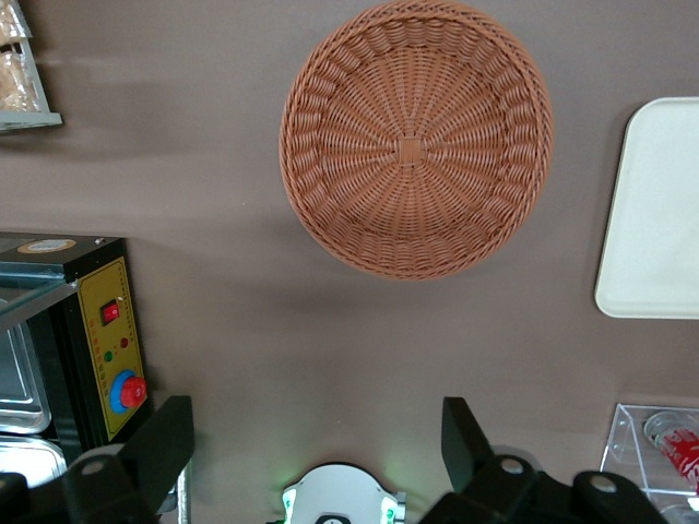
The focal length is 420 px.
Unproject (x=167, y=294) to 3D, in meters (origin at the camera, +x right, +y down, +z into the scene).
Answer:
(-0.264, 0.038, 0.602)

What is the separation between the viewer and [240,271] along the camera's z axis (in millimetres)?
581

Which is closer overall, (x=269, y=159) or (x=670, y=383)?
(x=269, y=159)

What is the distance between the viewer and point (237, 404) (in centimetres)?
65.7

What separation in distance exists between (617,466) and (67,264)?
2.599 ft

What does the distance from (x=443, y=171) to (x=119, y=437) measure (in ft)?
1.85

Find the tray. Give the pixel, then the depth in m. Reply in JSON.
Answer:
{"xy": [655, 209], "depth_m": 0.506}

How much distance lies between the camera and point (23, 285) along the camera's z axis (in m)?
0.47

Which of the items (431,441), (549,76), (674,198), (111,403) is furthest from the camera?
(431,441)

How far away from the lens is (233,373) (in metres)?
0.64

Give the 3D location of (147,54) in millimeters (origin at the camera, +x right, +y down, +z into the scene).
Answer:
(-242, -253, 498)

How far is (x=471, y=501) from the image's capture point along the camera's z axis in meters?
0.09

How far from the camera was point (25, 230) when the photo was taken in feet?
1.93

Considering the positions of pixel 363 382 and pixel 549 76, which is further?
pixel 363 382

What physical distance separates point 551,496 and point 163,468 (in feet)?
0.35

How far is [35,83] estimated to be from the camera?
1.636 feet

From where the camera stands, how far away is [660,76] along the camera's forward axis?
0.46m

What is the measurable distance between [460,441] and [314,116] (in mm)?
429
